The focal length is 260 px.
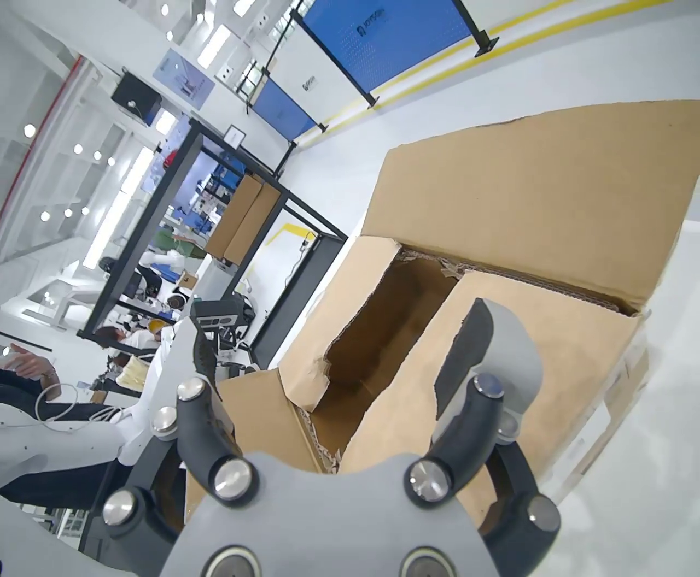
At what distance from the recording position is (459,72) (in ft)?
6.076

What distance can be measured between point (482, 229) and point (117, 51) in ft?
14.448

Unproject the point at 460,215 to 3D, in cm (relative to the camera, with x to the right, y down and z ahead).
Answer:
(10.5, -6.3, 24.0)

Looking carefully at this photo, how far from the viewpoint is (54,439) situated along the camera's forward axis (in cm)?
43.3

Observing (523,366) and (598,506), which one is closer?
(523,366)

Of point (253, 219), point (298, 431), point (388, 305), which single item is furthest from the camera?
point (253, 219)

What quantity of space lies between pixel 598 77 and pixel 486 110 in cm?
53.6

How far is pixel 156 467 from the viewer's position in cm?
7.0

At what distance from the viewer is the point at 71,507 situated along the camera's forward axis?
0.570 metres

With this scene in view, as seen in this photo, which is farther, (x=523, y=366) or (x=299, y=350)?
(x=299, y=350)

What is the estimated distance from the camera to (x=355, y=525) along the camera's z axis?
4.9 centimetres

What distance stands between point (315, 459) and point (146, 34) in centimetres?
442.3

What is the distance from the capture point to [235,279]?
2.982 feet

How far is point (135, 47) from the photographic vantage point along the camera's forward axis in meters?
2.702

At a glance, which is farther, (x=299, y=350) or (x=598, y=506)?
(x=299, y=350)

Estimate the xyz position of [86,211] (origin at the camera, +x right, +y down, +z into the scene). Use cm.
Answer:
(-429.6, -126.4, 425.5)

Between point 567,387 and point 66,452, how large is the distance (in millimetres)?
726

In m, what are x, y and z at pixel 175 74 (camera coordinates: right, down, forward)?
(-1.951, -2.473, 2.922)

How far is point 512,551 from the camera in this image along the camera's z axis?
0.180 ft

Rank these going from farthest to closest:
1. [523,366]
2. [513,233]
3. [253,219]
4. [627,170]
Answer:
1. [253,219]
2. [513,233]
3. [627,170]
4. [523,366]

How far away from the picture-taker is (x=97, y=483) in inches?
23.87

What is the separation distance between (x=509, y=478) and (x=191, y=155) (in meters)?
1.001

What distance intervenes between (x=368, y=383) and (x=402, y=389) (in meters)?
0.257
